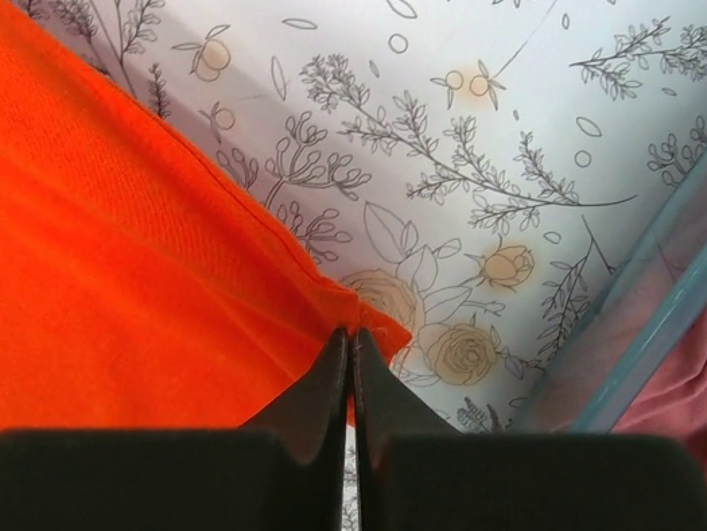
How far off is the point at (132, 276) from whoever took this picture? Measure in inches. The camera is 7.2 in from the point at (132, 276).
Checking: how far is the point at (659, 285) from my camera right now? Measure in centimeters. It's 16.5 cm away.
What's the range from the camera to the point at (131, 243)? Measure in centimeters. The depth is 17.6 cm.
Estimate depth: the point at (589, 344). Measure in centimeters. Its depth is about 18.1 cm.
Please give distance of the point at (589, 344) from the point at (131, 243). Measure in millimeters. approx 159 mm
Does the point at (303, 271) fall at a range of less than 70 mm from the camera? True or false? False.
